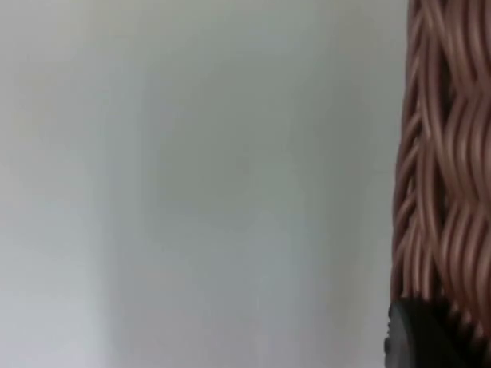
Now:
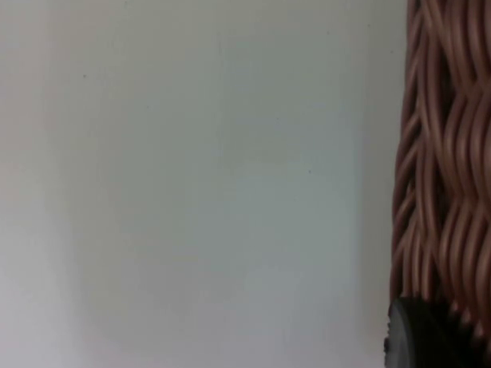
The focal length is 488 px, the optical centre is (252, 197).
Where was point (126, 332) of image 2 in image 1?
out of view
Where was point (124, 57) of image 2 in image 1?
out of view
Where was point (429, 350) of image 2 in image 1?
on the gripper
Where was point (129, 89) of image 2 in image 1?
out of view
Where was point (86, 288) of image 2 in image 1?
out of view
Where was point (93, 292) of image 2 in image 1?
out of view
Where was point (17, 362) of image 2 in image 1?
out of view
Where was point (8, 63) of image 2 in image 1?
out of view
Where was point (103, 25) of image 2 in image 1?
out of view
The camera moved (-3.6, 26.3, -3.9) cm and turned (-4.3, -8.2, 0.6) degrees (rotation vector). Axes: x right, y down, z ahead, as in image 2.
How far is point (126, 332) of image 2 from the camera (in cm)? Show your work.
Match in image 1: out of view, so can't triangulate
Depth by eye ≈ 24.5 cm
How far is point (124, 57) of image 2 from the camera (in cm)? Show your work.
Match in image 1: out of view, so can't triangulate
Depth by eye ≈ 22.4 cm
